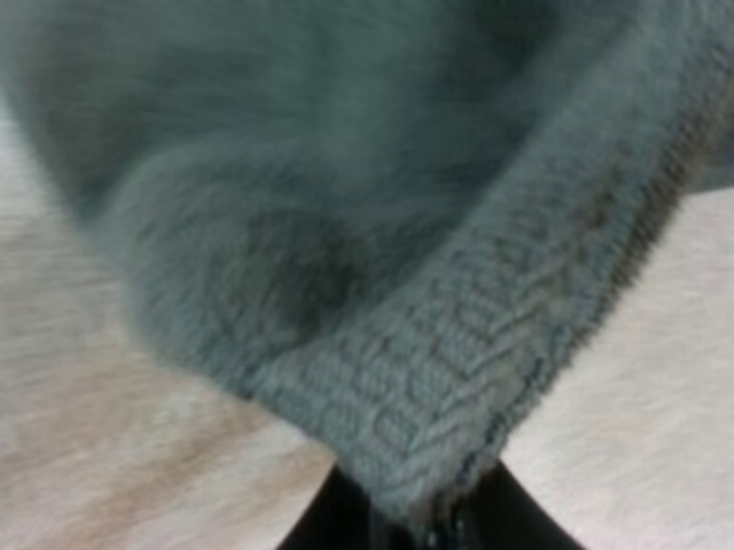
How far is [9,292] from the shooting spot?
0.20m

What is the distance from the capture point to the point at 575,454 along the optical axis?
23.8 centimetres

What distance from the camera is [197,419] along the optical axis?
0.699ft

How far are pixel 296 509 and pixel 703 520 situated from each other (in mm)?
144

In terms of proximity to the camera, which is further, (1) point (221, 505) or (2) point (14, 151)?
(1) point (221, 505)

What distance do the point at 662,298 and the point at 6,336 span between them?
20.8cm

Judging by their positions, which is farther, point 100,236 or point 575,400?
point 575,400

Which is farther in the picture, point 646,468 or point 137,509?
point 646,468

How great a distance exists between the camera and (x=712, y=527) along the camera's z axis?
0.25m

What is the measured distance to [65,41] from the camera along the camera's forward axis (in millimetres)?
130

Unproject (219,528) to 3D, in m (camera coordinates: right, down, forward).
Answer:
(-0.050, 0.074, 0.216)

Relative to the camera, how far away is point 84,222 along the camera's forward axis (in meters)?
0.13

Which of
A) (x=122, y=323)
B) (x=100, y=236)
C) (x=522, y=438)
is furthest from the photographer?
(x=522, y=438)

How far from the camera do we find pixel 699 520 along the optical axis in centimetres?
24.9

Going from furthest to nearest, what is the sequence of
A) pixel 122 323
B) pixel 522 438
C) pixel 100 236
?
pixel 522 438 → pixel 122 323 → pixel 100 236

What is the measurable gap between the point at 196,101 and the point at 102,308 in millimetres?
83

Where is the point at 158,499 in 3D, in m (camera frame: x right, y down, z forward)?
(-0.067, 0.064, 0.212)

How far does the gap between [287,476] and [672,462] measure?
13.4cm

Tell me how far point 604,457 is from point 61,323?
0.589ft

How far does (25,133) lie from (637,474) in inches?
8.37

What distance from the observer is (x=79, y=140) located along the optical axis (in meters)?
0.13

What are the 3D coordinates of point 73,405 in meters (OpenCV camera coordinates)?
(-0.090, 0.034, 0.206)

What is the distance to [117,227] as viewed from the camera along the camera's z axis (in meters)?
0.13
